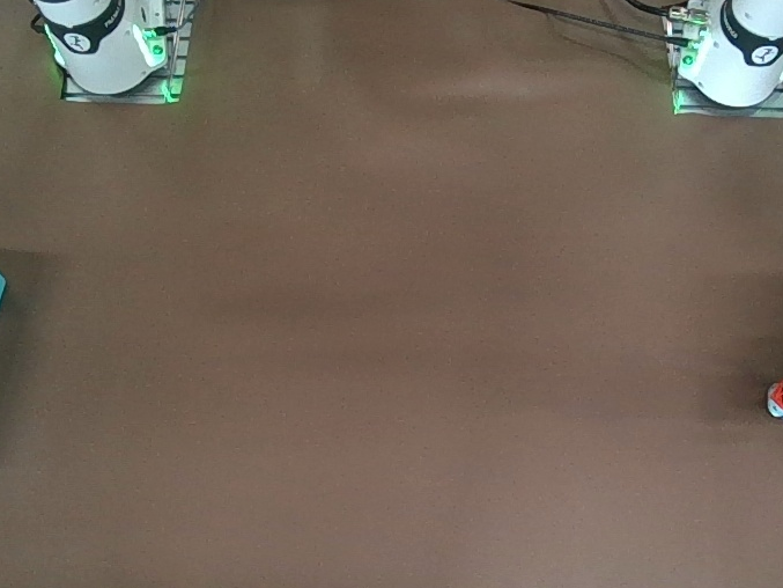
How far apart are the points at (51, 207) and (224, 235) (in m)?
0.282
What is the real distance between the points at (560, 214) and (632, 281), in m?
0.154
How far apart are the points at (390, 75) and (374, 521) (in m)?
0.727
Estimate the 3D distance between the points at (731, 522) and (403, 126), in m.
0.773
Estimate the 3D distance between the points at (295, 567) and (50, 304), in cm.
54.7
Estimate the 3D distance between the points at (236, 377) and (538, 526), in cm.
47.8
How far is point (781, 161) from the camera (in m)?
1.210
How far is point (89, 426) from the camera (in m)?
1.078
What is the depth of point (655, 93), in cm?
125.2
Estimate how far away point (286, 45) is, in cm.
128.3
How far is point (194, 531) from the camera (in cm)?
102.8
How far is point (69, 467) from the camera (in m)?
1.058
